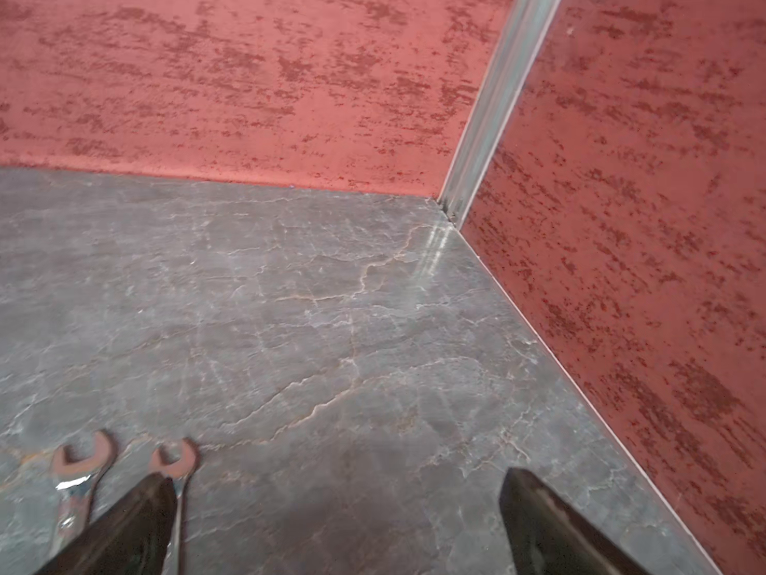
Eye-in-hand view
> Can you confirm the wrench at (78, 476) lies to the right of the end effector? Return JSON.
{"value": false}
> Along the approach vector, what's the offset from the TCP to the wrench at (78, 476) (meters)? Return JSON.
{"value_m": 0.054}
